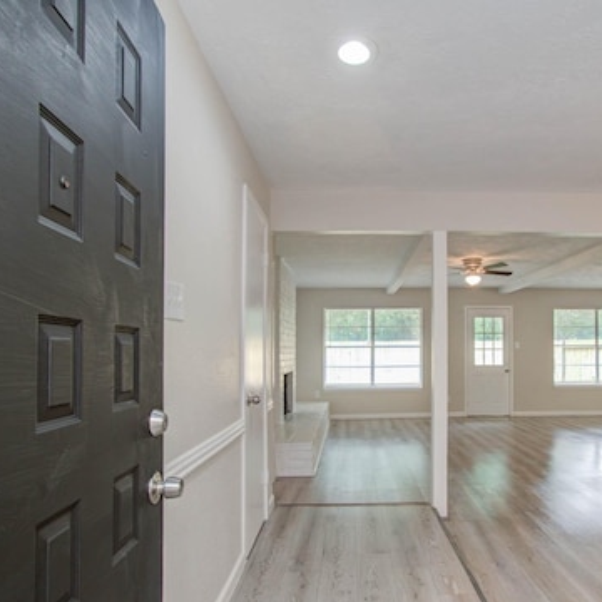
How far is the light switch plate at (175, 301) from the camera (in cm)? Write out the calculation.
Endpoints: (174, 281), (174, 321)
Actual size ≈ 13.0 cm
Size in pixels = 321 − 281 = 40 px
Focal length ≈ 490 px
Depth = focal length × actual size ÷ size in pixels = 490 × 13.0 ÷ 40 = 159.2 cm
